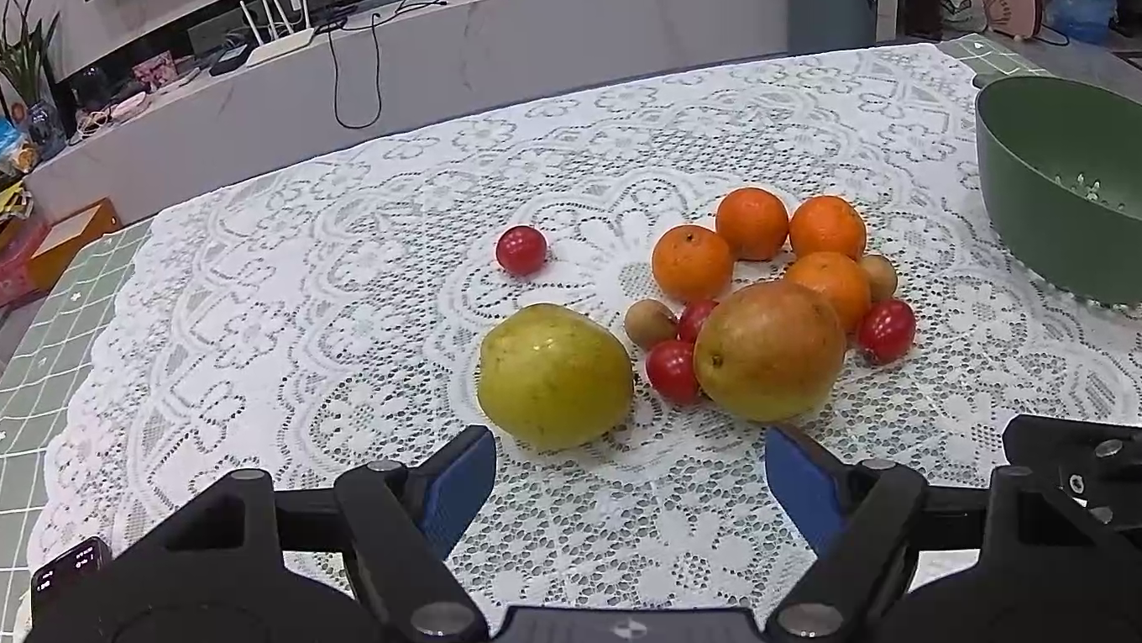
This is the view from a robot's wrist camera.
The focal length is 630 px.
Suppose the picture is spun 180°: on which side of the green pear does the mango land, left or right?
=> left
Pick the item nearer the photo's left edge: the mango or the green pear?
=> the green pear
